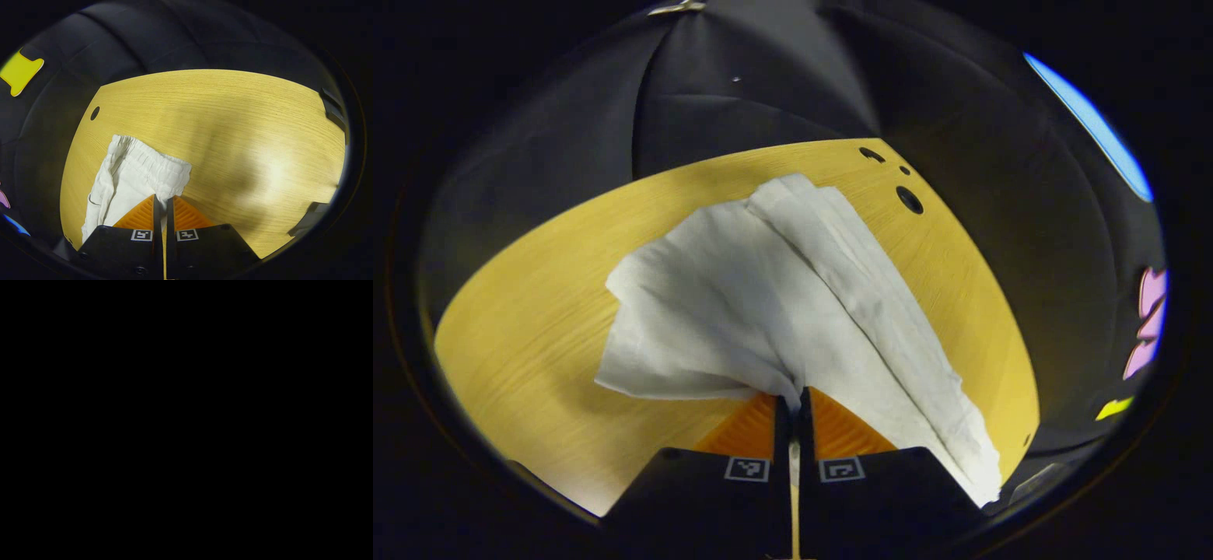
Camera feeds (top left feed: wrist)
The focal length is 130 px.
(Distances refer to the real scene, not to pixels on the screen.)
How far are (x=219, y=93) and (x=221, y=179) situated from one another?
5.28 inches

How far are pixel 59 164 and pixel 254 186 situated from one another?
657 millimetres

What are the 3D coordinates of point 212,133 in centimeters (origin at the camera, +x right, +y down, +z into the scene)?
(3.3, -1.0, 15.4)

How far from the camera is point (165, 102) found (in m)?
0.207

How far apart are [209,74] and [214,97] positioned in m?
0.062

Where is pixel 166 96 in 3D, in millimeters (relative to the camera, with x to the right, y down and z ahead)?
(-33, -91, 212)

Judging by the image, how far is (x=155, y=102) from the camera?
21.7 centimetres

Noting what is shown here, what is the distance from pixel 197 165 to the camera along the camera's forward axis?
0.147 m

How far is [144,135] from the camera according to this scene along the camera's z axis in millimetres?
199

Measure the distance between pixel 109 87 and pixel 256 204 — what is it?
0.529 metres

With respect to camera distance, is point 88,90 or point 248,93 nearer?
point 248,93

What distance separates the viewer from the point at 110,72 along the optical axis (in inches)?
15.96

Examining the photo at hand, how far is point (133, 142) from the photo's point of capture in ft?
0.590

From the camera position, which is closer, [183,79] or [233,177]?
[233,177]

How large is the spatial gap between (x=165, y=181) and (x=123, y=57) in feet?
1.940

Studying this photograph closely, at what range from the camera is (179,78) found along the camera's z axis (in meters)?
0.216

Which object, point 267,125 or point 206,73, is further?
point 206,73

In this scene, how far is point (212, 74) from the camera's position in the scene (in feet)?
0.615

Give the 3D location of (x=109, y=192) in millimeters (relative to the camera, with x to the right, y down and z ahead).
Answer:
(-114, 92, 150)

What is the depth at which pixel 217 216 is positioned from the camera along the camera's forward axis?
11.3cm

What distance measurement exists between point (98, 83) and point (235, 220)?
65.8 cm

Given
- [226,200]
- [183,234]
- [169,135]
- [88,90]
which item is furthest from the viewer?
[88,90]

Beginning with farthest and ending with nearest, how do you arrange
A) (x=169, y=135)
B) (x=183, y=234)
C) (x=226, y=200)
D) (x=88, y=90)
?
(x=88, y=90), (x=169, y=135), (x=226, y=200), (x=183, y=234)
